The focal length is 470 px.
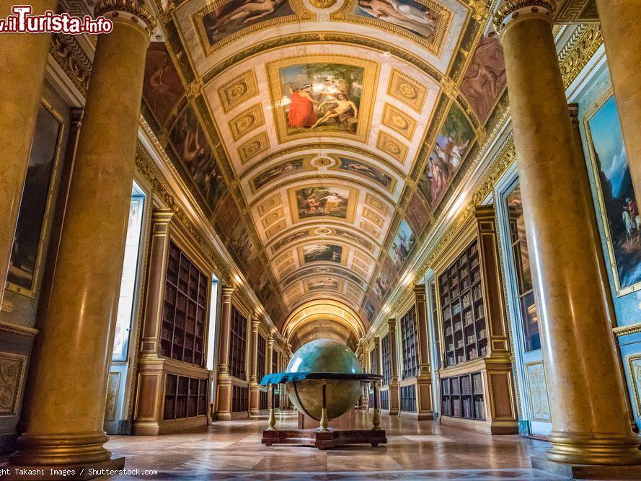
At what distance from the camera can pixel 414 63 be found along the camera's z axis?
11.4 meters

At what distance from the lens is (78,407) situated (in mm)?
4033

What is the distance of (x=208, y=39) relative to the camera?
10.2 meters

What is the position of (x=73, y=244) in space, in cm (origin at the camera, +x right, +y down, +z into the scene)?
(-232, 4, 448)

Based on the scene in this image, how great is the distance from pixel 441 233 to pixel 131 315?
9405 mm

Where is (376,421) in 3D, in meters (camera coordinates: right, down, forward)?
(0.91, 2.93, 7.64)

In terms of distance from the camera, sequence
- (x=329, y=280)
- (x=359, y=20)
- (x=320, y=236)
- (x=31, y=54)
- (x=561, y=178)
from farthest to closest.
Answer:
(x=329, y=280)
(x=320, y=236)
(x=359, y=20)
(x=561, y=178)
(x=31, y=54)

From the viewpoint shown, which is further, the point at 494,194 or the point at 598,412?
the point at 494,194

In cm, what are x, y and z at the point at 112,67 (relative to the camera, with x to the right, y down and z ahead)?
(-227, -189, 519)

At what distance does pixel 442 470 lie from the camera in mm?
4508

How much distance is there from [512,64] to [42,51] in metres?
4.91

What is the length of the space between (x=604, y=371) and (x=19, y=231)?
719 cm

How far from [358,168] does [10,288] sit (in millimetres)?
13016

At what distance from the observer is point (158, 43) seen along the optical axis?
9377 mm

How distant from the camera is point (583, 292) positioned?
4.56 metres

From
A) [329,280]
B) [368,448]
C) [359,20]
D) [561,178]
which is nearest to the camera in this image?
[561,178]

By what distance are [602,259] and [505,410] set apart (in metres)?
4.90

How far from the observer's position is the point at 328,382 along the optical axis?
7472mm

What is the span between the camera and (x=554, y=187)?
4913 millimetres

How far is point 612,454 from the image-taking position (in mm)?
4018

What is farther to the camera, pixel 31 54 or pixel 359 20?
pixel 359 20

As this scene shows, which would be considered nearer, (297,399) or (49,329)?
(49,329)

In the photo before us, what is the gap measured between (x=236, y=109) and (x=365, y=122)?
408cm
